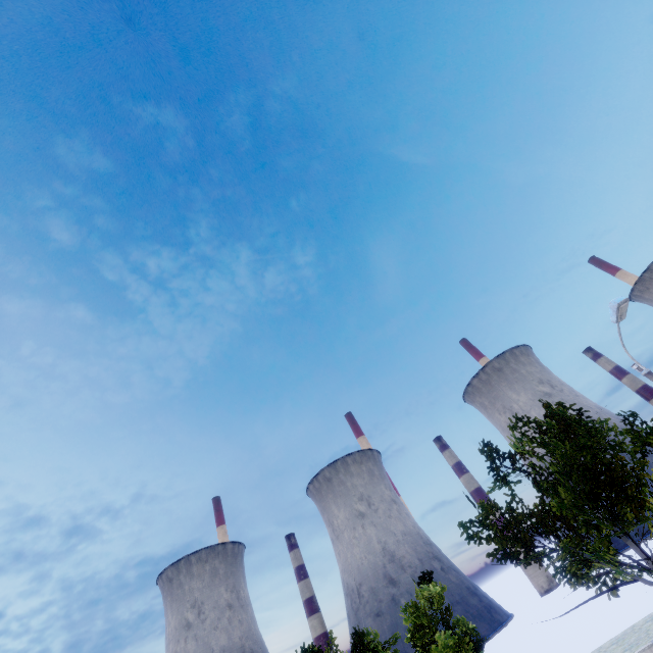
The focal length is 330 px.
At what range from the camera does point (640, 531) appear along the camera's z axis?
190ft

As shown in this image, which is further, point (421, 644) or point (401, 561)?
point (401, 561)

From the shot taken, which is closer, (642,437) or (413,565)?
(642,437)

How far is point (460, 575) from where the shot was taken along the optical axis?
7219cm

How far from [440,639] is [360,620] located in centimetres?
7388

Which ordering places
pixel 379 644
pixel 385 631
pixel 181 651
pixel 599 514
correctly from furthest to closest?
pixel 181 651 > pixel 385 631 > pixel 379 644 > pixel 599 514

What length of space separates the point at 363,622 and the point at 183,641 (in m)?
45.4

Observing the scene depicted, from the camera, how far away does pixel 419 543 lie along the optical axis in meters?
76.2

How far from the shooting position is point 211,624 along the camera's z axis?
79750mm

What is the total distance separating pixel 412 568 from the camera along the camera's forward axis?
70250 mm

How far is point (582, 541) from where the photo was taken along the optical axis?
525 inches

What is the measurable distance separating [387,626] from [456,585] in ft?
55.0

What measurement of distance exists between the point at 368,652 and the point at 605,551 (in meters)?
11.5

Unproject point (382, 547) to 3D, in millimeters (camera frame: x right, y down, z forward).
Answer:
(12720, 50531, 74688)

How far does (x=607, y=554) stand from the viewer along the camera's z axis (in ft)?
38.6

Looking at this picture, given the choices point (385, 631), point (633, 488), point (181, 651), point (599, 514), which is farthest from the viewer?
point (181, 651)

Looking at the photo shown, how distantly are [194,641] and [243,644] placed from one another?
37.8 ft

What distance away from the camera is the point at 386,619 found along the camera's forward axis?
64.8 m

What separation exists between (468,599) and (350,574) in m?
25.1

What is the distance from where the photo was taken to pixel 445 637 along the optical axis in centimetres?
1333

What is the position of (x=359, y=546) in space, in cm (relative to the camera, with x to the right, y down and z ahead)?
(780, 5173, 7681)

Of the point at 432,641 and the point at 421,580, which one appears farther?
the point at 421,580

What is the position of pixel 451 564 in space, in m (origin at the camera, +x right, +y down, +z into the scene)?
(28.71, 54.73, 75.00)
